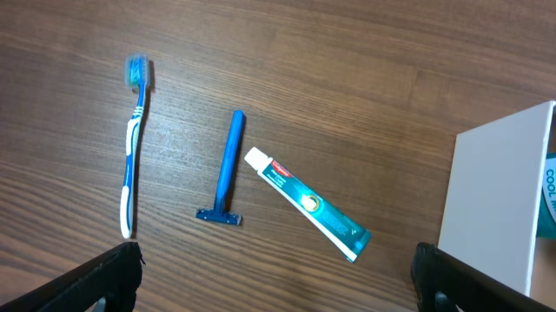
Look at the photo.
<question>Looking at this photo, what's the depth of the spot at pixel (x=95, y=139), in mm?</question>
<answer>287 millimeters.</answer>
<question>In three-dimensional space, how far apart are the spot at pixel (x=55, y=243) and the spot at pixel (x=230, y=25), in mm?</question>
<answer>286 millimeters.</answer>
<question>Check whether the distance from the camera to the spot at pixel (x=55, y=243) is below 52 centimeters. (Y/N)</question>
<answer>Y.</answer>
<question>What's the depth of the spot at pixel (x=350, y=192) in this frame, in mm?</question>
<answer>285 millimeters.</answer>
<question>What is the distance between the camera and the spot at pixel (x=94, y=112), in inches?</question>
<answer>11.5 inches.</answer>
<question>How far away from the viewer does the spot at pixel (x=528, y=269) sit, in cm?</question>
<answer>17.5 centimeters.</answer>
